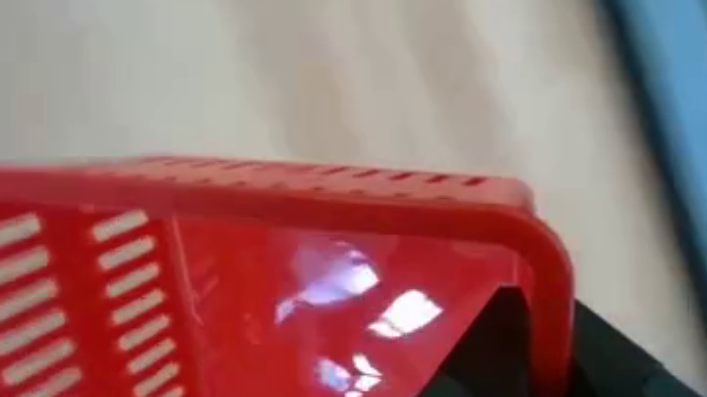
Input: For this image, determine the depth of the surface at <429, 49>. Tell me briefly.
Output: The surface at <429, 49> lies at roughly 38.1 centimeters from the camera.
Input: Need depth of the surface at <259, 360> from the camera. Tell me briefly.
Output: The surface at <259, 360> has a depth from the camera of 18.1 centimeters.
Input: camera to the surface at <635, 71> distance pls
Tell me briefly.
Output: From the lens, the surface at <635, 71> is about 43.3 centimeters away.
